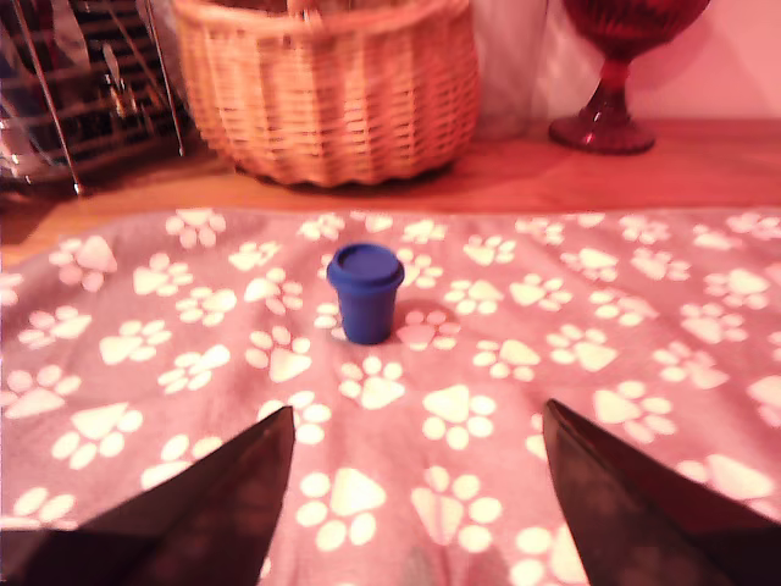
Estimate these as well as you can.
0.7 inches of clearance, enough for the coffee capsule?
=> No.
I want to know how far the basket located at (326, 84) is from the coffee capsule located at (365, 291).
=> Around 6.7 inches.
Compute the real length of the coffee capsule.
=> Around 1.9 inches.
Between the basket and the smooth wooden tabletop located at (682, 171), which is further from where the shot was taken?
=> The smooth wooden tabletop.
